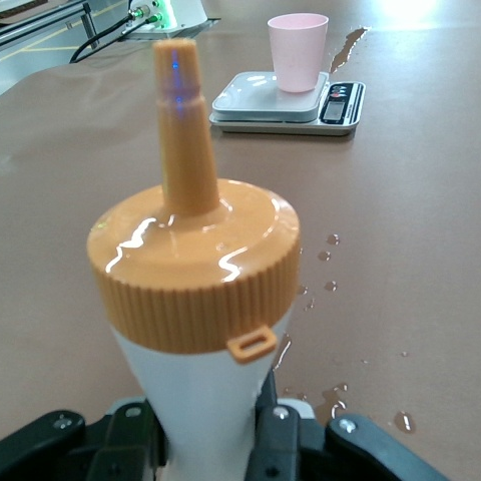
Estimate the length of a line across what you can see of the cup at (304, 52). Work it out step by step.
True size ~ 6.6 cm
Edge pixels: (272, 52), (323, 52)
Size in the image = 323 - 272 = 51 px
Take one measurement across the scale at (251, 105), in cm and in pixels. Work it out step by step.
True size ~ 20.0 cm
Edge pixels: (214, 99), (360, 105)
Size in the image = sqrt((360 - 214)**2 + (105 - 99)**2) = 146 px
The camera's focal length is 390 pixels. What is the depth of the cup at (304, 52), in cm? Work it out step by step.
Distance = focal length * true size / size in the image = 390 * 6.6 / 51 = 50.5 cm
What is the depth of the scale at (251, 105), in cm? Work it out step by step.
Distance = focal length * true size / size in the image = 390 * 20.0 / 146 = 53.4 cm
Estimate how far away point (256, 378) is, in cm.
9.9
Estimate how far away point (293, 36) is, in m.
0.471
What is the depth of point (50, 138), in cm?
59.7
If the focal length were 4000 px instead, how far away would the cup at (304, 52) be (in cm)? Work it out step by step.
Distance = focal length * true size / size in the image = 4000 * 6.6 / 51 = 517.6 cm
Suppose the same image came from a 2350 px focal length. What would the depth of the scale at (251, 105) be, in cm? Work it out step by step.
Distance = focal length * true size / size in the image = 2350 * 20.0 / 146 = 321.9 cm
